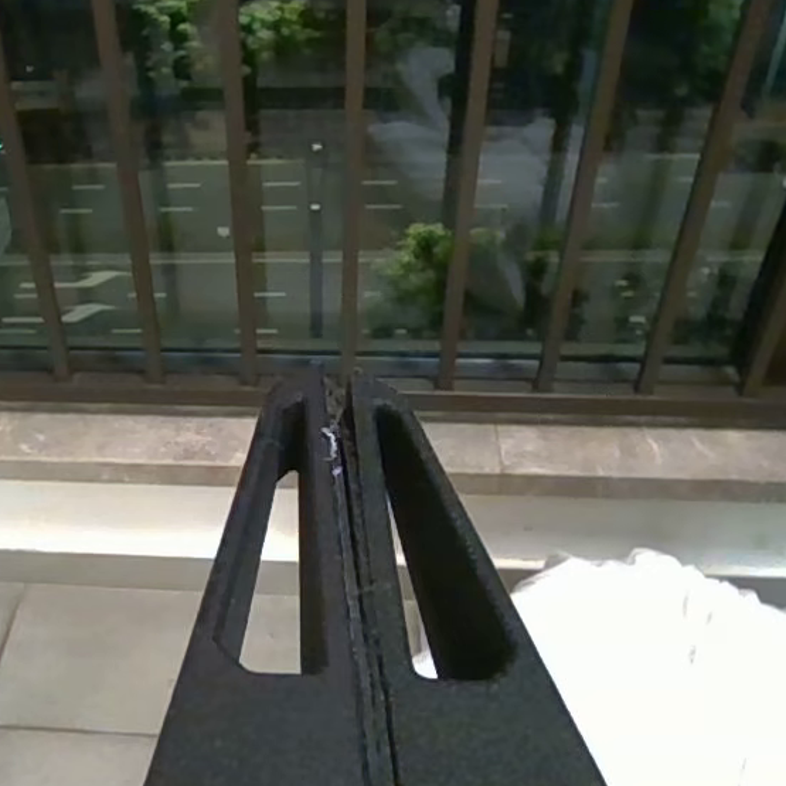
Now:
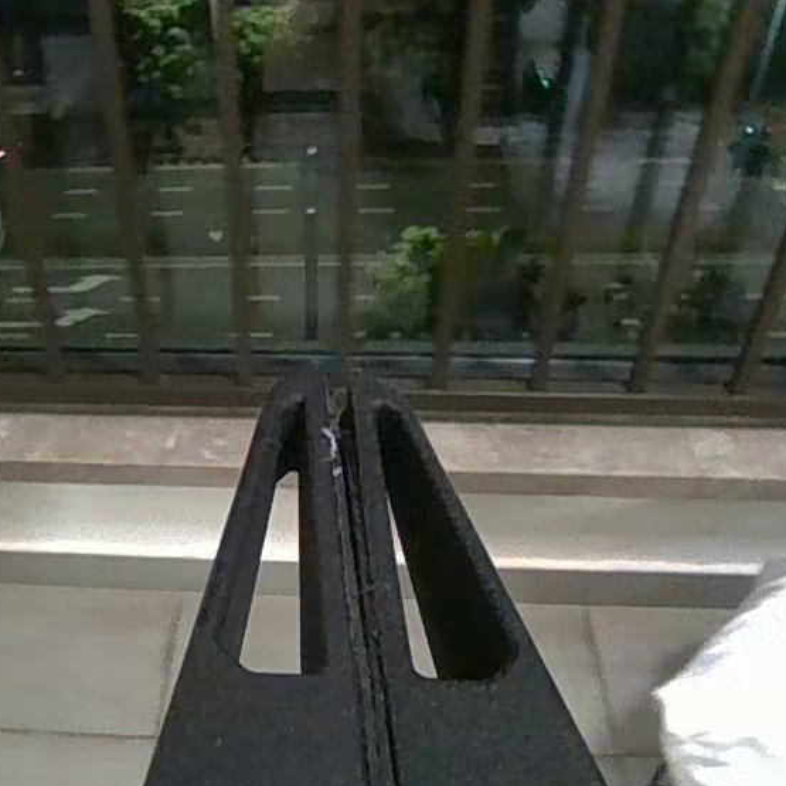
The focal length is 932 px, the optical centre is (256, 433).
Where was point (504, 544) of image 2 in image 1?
hidden
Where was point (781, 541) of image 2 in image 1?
[595, 538]
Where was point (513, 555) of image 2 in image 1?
hidden
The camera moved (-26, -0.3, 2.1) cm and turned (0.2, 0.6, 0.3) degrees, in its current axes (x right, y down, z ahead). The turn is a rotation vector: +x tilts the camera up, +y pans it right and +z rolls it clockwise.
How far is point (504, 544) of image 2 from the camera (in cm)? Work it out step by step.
Match in image 1: hidden, so can't triangulate
Depth by eye ≈ 129.2 cm
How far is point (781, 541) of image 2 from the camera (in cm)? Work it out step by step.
Match in image 1: (595, 538)
Lens distortion: small
Corrected for the turn = (595, 538) rotated by (-0.2, -0.6, -0.3) degrees = (585, 539)
Disparity in x = 585 - 781 = -196 px
Pixels from centre = 585 - 256 = 329 px
Depth = (focal length · move right - pixels from centre · move ahead) / disparity = (932 · (-26) - 329 · 2.1) / (-196) = (-24232 - 690.9) / (-196) = -24922.9 / (-196) = 127.2 cm
